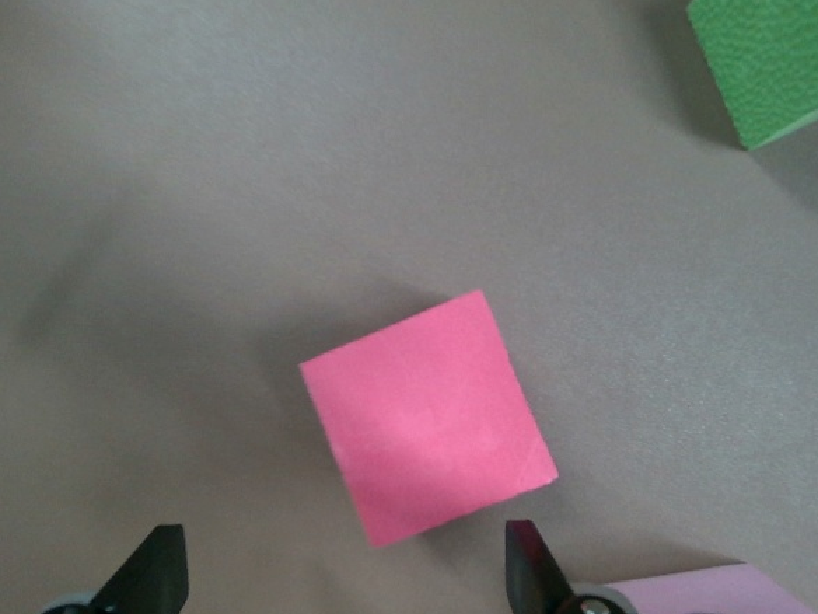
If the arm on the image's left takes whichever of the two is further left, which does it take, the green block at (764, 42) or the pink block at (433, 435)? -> the pink block
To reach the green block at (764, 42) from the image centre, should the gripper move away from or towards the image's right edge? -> towards
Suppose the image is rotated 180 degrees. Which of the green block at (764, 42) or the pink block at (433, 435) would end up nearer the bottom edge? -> the green block
